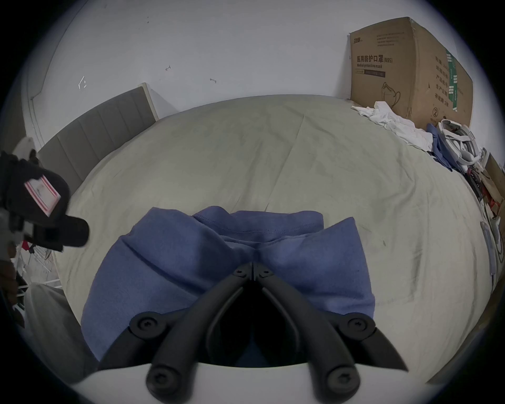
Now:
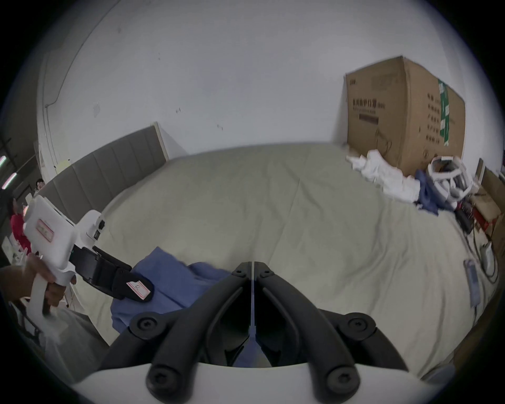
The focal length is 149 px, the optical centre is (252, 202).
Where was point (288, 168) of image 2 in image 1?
[290, 108]
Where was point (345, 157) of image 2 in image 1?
[351, 106]
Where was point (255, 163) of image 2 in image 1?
[252, 107]
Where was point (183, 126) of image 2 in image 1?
[174, 83]
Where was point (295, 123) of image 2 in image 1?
[295, 75]
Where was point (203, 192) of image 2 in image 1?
[192, 132]
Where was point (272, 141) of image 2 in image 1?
[270, 93]
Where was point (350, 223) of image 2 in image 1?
[369, 152]
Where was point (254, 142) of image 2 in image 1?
[250, 94]
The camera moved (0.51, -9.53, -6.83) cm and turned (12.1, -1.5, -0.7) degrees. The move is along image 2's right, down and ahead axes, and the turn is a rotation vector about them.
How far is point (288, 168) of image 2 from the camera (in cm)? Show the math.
Match in image 1: (290, 108)
Lens distortion: too large to triangulate
Depth by eye ≈ 58.8 cm
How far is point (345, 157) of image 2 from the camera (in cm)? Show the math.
Match in image 1: (351, 106)
Lens distortion: too large to triangulate
Depth by eye ≈ 64.8 cm
